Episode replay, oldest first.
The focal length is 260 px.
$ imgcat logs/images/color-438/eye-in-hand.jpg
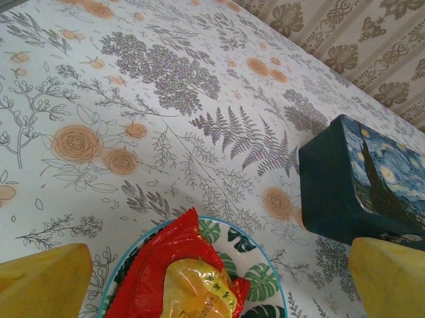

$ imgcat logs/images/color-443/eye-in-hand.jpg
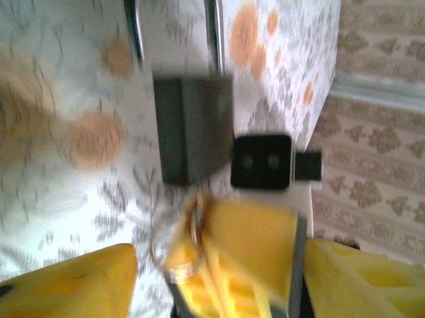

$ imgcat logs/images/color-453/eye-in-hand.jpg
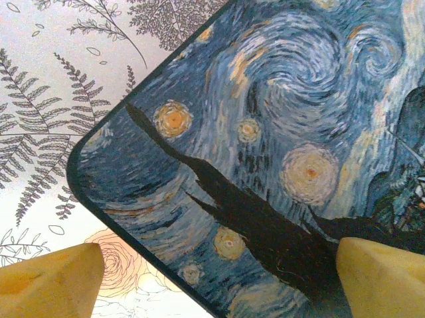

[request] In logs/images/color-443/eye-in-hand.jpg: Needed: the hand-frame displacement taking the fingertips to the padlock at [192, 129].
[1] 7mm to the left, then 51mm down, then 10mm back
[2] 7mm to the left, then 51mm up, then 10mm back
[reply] [2]
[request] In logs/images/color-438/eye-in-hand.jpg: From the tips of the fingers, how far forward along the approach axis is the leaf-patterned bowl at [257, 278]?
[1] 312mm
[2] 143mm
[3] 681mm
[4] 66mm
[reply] [4]
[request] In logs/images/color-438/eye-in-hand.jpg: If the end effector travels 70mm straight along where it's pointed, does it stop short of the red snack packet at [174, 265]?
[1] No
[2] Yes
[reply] [1]
